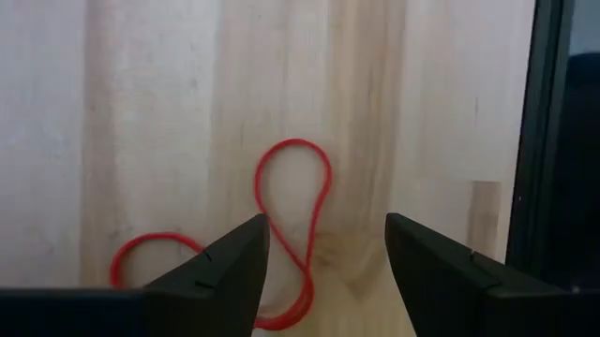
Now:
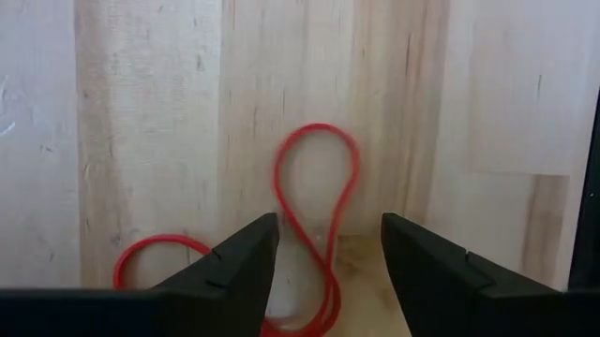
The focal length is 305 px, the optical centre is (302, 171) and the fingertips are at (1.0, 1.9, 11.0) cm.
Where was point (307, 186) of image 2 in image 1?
[284, 192]
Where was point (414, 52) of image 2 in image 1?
[376, 78]
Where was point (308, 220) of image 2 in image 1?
[285, 220]
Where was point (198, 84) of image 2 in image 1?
[193, 101]
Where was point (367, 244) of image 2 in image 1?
[338, 240]
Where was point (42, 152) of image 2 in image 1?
[49, 158]
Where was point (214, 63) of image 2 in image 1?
[207, 83]
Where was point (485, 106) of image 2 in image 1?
[433, 123]
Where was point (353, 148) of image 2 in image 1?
[326, 159]
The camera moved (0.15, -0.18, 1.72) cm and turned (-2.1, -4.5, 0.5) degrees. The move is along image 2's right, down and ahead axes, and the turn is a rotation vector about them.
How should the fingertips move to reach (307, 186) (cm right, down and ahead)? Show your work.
Same point in image 1: (284, 192)
Lens distortion: small
Without the rotation = (284, 192) rotated by (2.1, 4.5, -0.5) degrees = (308, 181)
Parallax in y = 181 - 186 = -5 px, too small to triangulate
Estimated depth ≈ 10.3 cm
Right of the camera = (x - centre x) · depth / focal length = (307 - 302) · 10.3 / 305 = 0.2 cm
Down from the camera = (y - centre y) · depth / focal length = (186 - 171) · 10.3 / 305 = 0.5 cm
Offset = (right, down, depth) - fingertips = (0.2, 0.5, 10.3) - (1.0, 1.9, 11.0) = (-0.8, -1.4, -0.7) cm
Is that point where the fingertips would close? maybe
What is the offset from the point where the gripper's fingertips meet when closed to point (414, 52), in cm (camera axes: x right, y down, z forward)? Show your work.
Same point in image 1: (376, 78)
Lens distortion: small
Without the rotation = (376, 78) rotated by (2.1, 4.5, -0.5) degrees = (402, 63)
Parallax in x = 402 - 414 = -12 px
Pixels from centre = 402 - 302 = 100 px
Depth = (focal length · move right - pixels from centre · move ahead) / parallax = (305 · 0.15 - 100 · 1.72) / (-12) = (45.75 - 172) / (-12) = -126.25 / (-12) = 10.5 cm
Right of the camera = (x - centre x) · depth / focal length = (414 - 302) · 10.5 / 305 = 3.9 cm
Down from the camera = (y - centre y) · depth / focal length = (52 - 171) · 10.5 / 305 = -4.1 cm
Offset = (right, down, depth) - fingertips = (3.9, -4.1, 10.5) - (1.0, 1.9, 11.0) = (2.9, -6.0, -0.5) cm
Is that point where the fingertips would close? no
